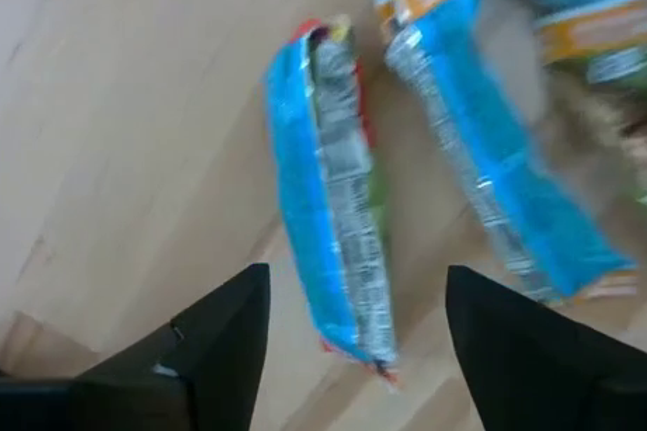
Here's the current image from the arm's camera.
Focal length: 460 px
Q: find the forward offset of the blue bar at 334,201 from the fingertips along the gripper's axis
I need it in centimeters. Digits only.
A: 4.2
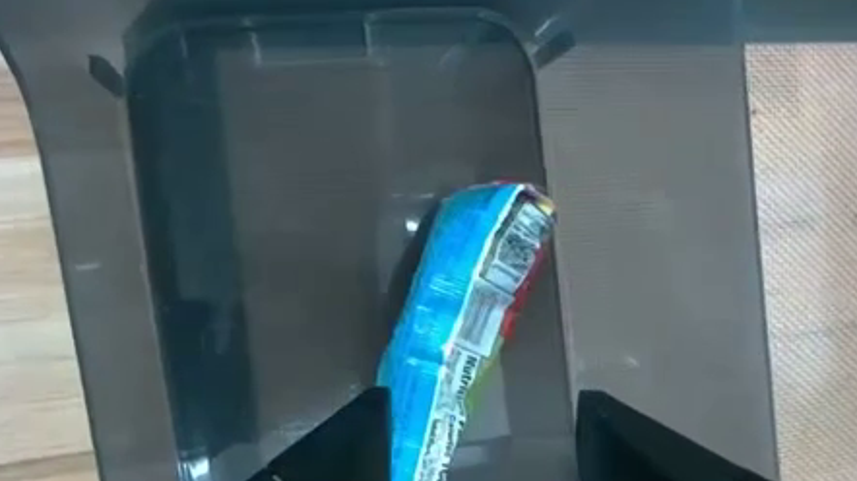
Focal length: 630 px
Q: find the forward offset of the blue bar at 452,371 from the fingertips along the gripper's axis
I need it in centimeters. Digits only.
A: 5.3
